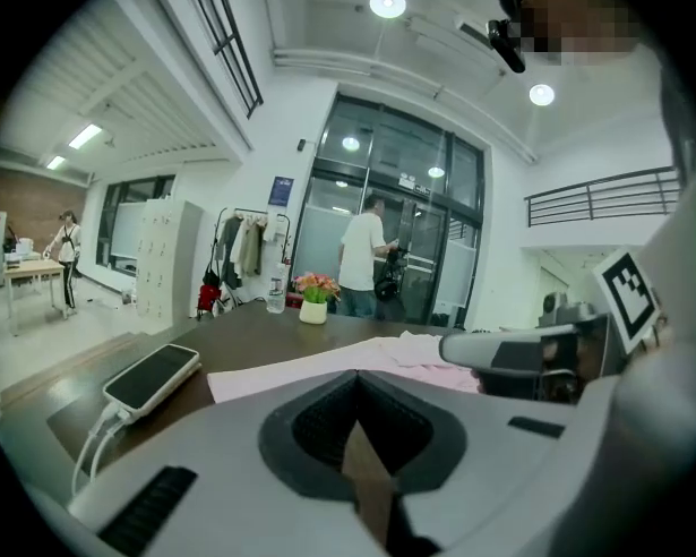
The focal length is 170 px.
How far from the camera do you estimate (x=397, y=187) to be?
8.946 ft

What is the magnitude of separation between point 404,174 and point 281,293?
10.147 ft

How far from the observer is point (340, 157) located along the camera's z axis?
2.735 metres

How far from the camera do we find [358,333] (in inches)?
24.21

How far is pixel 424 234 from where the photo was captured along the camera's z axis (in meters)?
2.906

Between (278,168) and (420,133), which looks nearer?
(278,168)

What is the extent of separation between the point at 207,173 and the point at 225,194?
0.605 m

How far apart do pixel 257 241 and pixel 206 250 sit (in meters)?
1.072

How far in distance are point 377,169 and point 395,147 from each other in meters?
0.674

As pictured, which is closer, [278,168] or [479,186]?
[278,168]

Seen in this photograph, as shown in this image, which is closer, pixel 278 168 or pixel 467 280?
pixel 278 168

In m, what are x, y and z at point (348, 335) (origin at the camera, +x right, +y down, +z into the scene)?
(0.000, 0.199, 0.576)

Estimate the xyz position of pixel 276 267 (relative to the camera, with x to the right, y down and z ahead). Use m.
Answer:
(-0.289, -0.045, 0.667)

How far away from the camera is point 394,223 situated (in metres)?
2.835

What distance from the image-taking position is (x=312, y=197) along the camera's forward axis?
271.7 centimetres

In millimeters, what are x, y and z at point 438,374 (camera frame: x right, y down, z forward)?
(218, 230, 349)

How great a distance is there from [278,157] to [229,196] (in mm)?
967

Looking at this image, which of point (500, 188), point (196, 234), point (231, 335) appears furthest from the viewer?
point (500, 188)

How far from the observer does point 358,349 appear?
457 mm

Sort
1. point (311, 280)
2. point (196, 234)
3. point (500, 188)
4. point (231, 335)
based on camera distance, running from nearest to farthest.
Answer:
point (231, 335)
point (311, 280)
point (196, 234)
point (500, 188)

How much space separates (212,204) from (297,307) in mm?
2143

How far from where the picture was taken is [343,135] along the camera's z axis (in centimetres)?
271.5

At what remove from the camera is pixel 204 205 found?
7.163 feet
